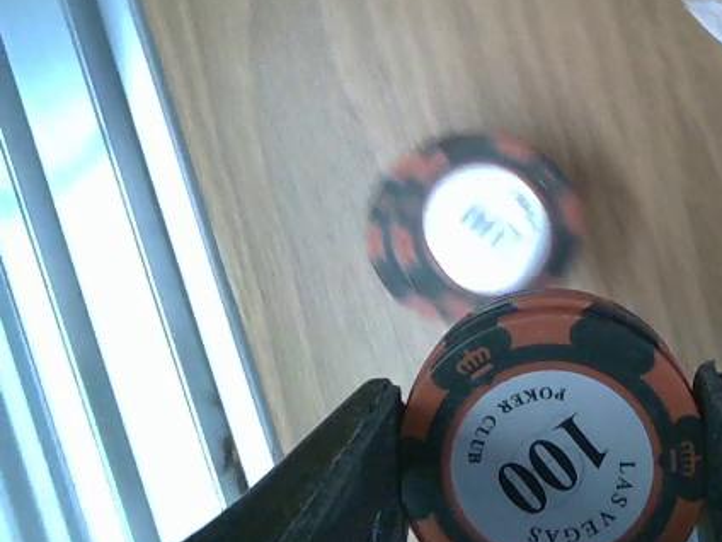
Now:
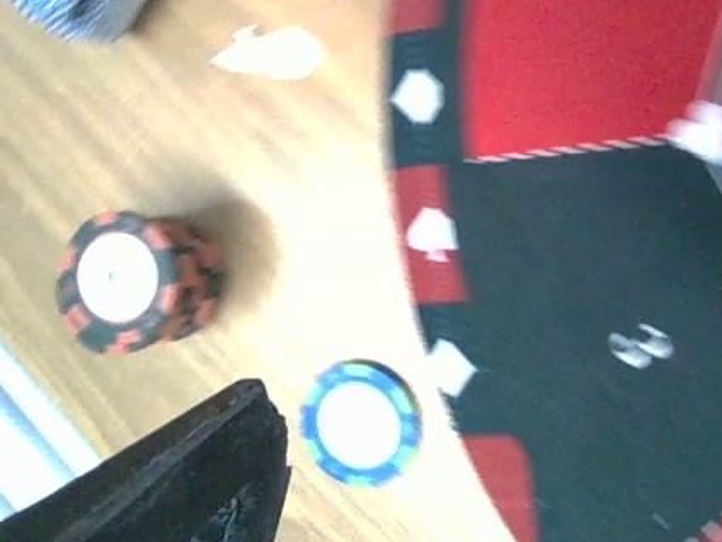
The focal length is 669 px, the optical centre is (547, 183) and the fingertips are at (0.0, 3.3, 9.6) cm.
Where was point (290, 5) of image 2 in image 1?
out of view
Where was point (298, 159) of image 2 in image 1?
[721, 178]
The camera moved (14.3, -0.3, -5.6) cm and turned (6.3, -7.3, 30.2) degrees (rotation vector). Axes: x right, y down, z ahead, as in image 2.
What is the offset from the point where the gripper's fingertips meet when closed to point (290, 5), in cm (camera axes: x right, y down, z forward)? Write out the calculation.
Match in image 1: out of view, so can't triangulate
Depth ≈ 21.7 cm
Right of the camera = (x - centre x) × depth / focal length = (290 - 547) × 21.7 / 669 = -8.3 cm
Down from the camera = (y - centre y) × depth / focal length = (5 - 183) × 21.7 / 669 = -5.8 cm
From the fingertips = (right, down, depth) - fingertips = (-8.3, -5.8, 21.7) - (0.0, 3.3, 9.6) = (-8.3, -9.1, 12.1) cm
If I closed now, would that point be between the fingertips? no
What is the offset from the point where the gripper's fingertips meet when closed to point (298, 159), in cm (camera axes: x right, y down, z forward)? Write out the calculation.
Match in image 1: (721, 178)
Lens distortion: small
Without the rotation = (721, 178) rotated by (-6.3, 7.3, -30.2) degrees = (803, 137)
Shift in x = 803 - 298 = 505 px
Pixels from centre = 803 - 547 = 256 px
Depth = (focal length × move right - pixels from centre × move ahead) / shift = (669 × 14.3 - 256 × (-5.6)) / 505 = (9566.7 - (-1433.6)) / 505 = 11000.3 / 505 = 21.8 cm
Right of the camera = (x - centre x) × depth / focal length = (298 - 547) × 21.8 / 669 = -8.1 cm
Down from the camera = (y - centre y) × depth / focal length = (159 - 183) × 21.8 / 669 = -0.8 cm
From the fingertips = (right, down, depth) - fingertips = (-8.1, -0.8, 21.8) - (0.0, 3.3, 9.6) = (-8.1, -4.1, 12.2) cm
If I closed now, would that point be between the fingertips? no
